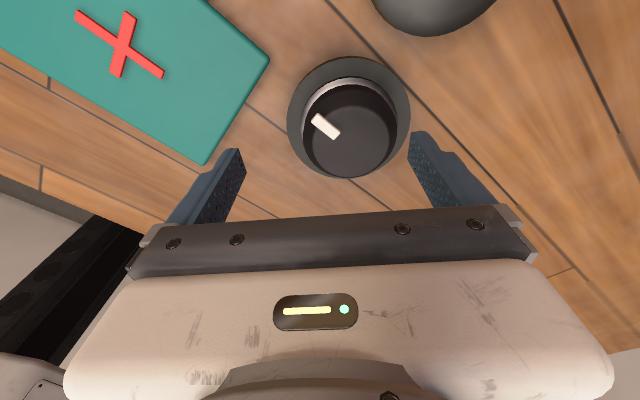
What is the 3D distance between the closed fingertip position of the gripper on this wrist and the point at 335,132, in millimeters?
24

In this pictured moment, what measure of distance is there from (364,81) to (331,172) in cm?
7.3

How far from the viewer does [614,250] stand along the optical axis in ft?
1.09

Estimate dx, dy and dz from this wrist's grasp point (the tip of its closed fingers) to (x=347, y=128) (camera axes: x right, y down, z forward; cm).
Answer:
(1.8, -2.1, 1.6)

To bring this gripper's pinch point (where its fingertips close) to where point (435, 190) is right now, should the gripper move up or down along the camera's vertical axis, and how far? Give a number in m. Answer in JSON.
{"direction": "down", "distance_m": 0.026}

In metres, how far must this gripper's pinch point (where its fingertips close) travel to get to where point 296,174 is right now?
0.10

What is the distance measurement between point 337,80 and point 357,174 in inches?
2.92

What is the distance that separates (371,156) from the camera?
0.19 m

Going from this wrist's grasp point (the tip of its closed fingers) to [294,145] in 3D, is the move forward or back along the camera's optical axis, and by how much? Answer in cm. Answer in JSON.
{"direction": "forward", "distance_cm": 6.3}

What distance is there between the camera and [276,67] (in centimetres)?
19.6

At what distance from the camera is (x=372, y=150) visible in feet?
0.62

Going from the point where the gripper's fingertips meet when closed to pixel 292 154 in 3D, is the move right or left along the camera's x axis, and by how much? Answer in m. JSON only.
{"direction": "left", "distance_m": 0.031}

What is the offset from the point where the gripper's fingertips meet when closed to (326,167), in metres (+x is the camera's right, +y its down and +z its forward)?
(0.003, 0.004, 0.038)

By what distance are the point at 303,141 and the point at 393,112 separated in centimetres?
7.7

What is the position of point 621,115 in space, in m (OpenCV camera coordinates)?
(0.270, -0.076, 0.216)

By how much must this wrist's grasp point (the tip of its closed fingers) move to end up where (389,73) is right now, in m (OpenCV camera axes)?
(0.051, -0.066, 0.023)

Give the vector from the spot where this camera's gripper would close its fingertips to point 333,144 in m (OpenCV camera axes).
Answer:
(0.008, -0.012, 0.024)

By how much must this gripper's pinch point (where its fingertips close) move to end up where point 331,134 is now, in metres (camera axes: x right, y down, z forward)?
(0.006, -0.017, 0.015)

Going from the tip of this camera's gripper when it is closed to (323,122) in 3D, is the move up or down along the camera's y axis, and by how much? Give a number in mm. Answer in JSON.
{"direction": "up", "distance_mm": 24}

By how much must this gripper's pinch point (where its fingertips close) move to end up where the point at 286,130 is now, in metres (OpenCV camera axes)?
(-0.035, -0.035, 0.069)
